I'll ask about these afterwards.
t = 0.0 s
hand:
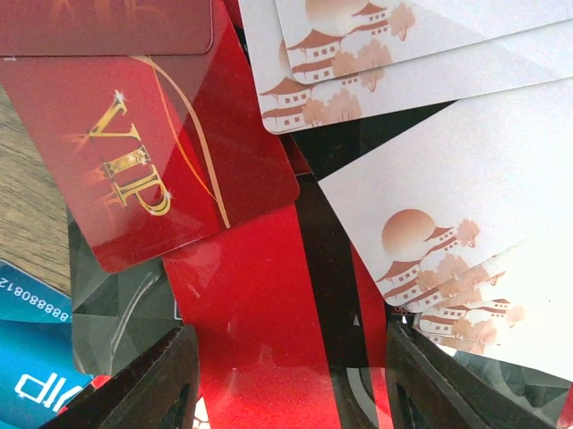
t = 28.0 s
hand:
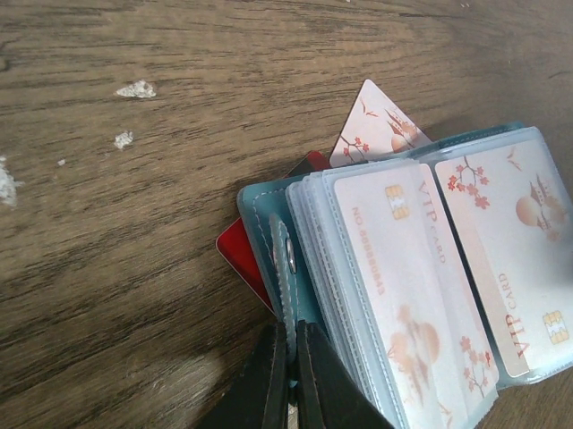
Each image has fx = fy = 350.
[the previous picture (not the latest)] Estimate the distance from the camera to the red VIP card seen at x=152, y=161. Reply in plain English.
The camera is separated from the red VIP card seen at x=152, y=161 by 81mm.
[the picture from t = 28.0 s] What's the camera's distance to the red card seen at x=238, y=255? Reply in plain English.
The red card seen at x=238, y=255 has a depth from the camera of 100mm.
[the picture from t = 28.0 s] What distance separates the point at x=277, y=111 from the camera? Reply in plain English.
The picture puts the point at x=277, y=111 at a depth of 122mm.
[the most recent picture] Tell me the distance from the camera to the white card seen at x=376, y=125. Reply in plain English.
In camera coordinates, the white card seen at x=376, y=125 has a depth of 149mm.
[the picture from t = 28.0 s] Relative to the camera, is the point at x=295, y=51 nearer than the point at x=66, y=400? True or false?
false
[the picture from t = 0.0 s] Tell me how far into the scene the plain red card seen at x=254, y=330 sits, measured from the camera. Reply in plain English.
The camera sees the plain red card seen at x=254, y=330 at a depth of 93mm.
